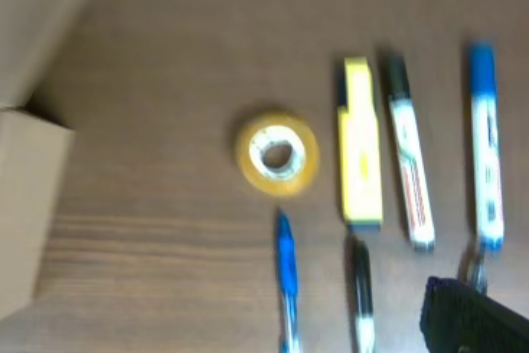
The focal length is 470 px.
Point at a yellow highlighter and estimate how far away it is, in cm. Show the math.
Pixel: (361, 175)
Edges: (354, 58), (363, 227)
Apparent span = sqrt((363 - 354)^2 + (227 - 58)^2) = 169 px
True span ≈ 11.9 cm
Distance = focal length * true span / apparent span = 470 * 11.9 / 169 = 33.1 cm
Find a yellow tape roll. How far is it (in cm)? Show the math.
Pixel: (274, 130)
Edges: (259, 116), (297, 192)
Apparent span = sqrt((297 - 259)^2 + (192 - 116)^2) = 85 px
True span ≈ 5.9 cm
Distance = focal length * true span / apparent span = 470 * 5.9 / 85 = 32.6 cm
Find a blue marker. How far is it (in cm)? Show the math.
Pixel: (486, 153)
Edges: (479, 42), (491, 249)
Apparent span = sqrt((491 - 479)^2 + (249 - 42)^2) = 207 px
True span ≈ 14.4 cm
Distance = focal length * true span / apparent span = 470 * 14.4 / 207 = 32.7 cm
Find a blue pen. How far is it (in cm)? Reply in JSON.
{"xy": [290, 349], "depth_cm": 32.6}
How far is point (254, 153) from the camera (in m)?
0.33
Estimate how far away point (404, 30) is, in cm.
34.4
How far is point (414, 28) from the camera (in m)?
0.34
